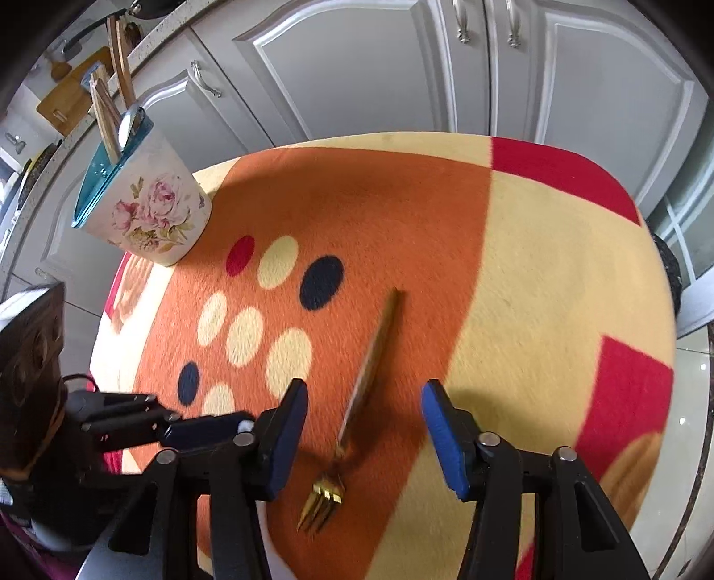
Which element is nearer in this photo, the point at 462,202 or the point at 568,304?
the point at 568,304

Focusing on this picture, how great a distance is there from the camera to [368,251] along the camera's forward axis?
0.538 ft

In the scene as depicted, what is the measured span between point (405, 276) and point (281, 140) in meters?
0.522

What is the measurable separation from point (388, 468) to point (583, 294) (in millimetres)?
144

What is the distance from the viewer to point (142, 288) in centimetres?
23.8

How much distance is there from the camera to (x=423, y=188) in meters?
0.168

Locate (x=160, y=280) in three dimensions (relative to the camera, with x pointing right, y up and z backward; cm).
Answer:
(-20.4, 3.7, -22.8)

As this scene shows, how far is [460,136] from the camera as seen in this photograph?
0.175 m

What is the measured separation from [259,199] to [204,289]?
0.298ft

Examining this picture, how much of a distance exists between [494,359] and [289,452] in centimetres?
10.3

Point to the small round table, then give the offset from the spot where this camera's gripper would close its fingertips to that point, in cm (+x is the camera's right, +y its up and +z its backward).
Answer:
(580, 250), offset (13.4, 7.7, 0.5)

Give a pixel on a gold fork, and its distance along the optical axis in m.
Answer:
(377, 344), 0.143 m

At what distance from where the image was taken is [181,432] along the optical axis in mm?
115

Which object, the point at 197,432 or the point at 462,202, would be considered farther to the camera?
the point at 462,202

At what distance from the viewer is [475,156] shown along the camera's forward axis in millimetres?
165

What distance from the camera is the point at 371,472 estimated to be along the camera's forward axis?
12.4 cm

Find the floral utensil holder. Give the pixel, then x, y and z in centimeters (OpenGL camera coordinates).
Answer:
[152, 214], at (-17.1, 8.4, -16.8)

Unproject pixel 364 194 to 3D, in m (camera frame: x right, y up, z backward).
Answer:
(0.004, 0.086, -0.180)

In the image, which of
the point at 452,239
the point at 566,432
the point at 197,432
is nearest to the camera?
the point at 566,432

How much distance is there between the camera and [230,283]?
19.1cm
